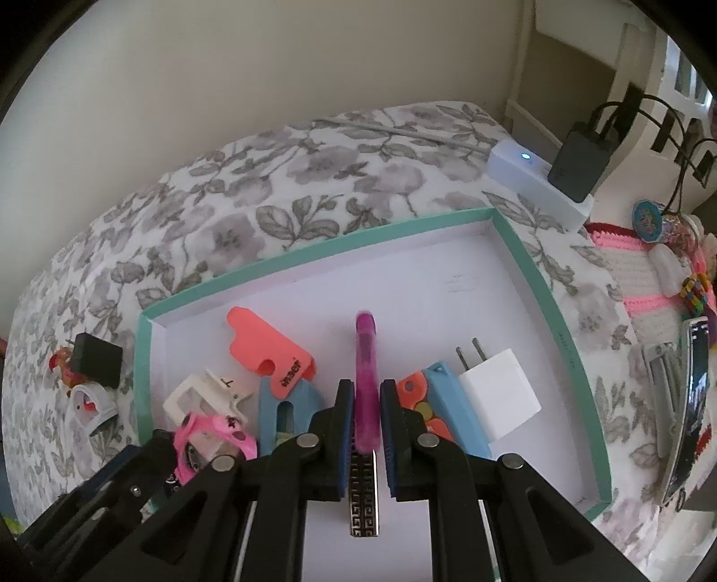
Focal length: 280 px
the patterned metal bar at x=364, y=502 distance from the purple tube at x=365, y=358 - 7 centimeters
Euclidean distance the tray at x=529, y=273 to the white plug at x=498, y=399 - 9 centimeters
measured depth of the purple tube at x=365, y=358 - 14 centimeters
